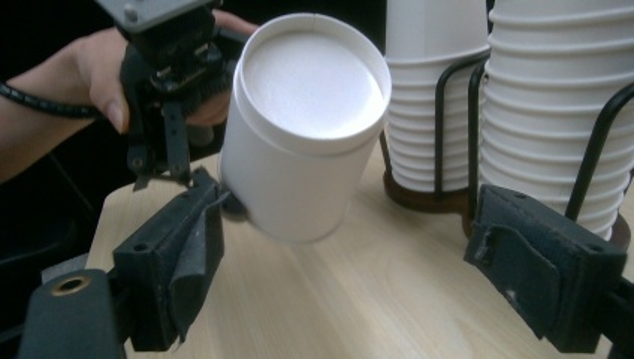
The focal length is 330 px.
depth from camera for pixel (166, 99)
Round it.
roughly 0.20 metres
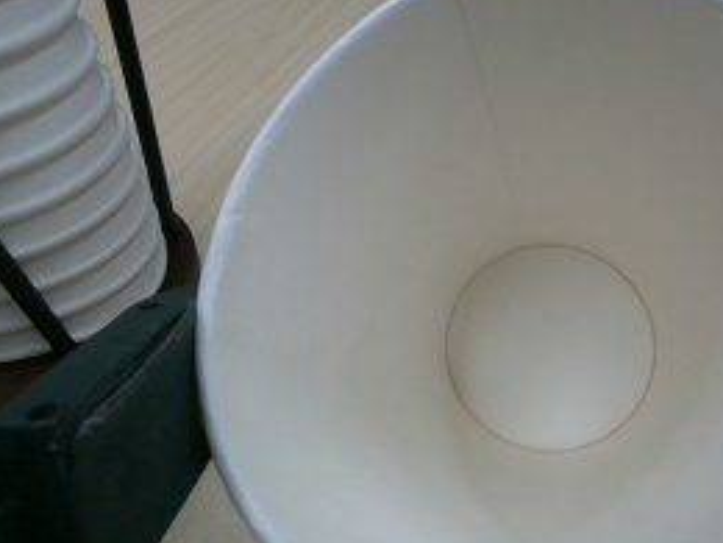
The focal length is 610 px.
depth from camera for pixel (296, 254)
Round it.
roughly 0.09 metres
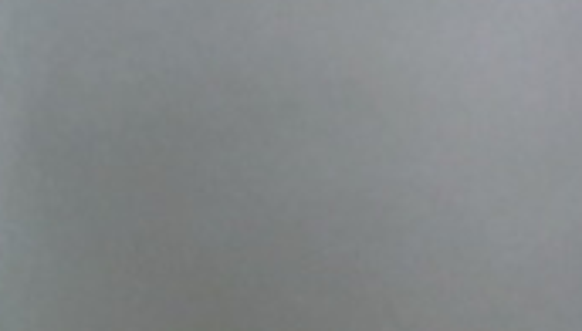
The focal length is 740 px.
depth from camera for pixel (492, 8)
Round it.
roughly 0.05 metres
